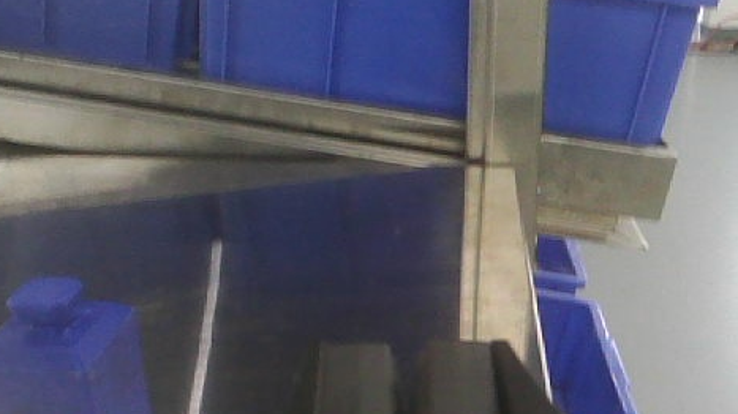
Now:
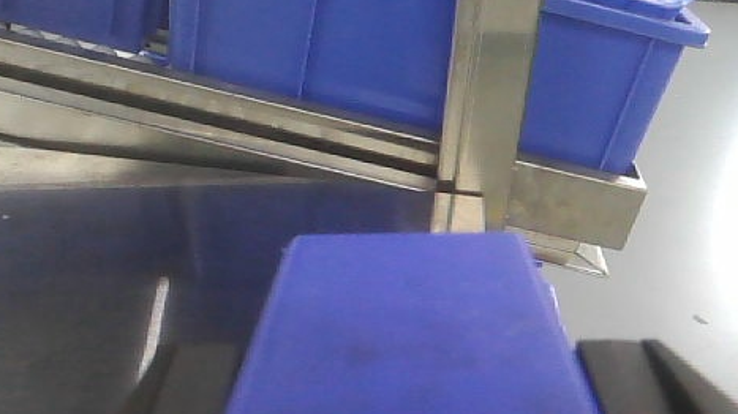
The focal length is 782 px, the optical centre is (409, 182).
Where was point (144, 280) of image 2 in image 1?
[187, 245]
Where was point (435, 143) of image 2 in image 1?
[462, 125]
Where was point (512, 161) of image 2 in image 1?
[539, 131]
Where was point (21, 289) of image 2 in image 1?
[69, 257]
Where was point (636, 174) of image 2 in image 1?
[664, 144]
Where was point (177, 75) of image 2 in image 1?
[210, 82]
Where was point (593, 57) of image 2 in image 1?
[609, 29]
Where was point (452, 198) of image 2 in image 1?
[483, 171]
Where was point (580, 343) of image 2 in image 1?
on the gripper
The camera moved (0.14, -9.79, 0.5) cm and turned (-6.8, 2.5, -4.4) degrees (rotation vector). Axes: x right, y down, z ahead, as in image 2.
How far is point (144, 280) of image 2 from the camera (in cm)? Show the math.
In image 1: (187, 245)
Lens distortion: small
Corrected for the turn = (187, 245) rotated by (6.8, -2.5, 4.4) degrees = (149, 134)
Shift in y = 134 − 280 = -146 px
Pixels from centre = 134 − 182 = -48 px
Depth = (focal length × move down − pixels from centre × move ahead) ÷ shift = (782 × (-9.79) − (-48) × 0.5) ÷ (-146) = (-7655.78 − (-24)) ÷ (-146) = -7631.78 ÷ (-146) = 52.3 cm
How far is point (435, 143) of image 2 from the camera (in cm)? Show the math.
In image 1: (462, 125)
Lens distortion: small
Corrected for the turn = (462, 125) rotated by (6.8, -2.5, 4.4) degrees = (436, 34)
Shift in y = 34 − 143 = -109 px
Pixels from centre = 34 − 182 = -148 px
Depth = (focal length × move down − pixels from centre × move ahead) ÷ shift = (782 × (-9.79) − (-148) × 0.5) ÷ (-109) = (-7655.78 − (-74)) ÷ (-109) = -7581.78 ÷ (-109) = 69.6 cm
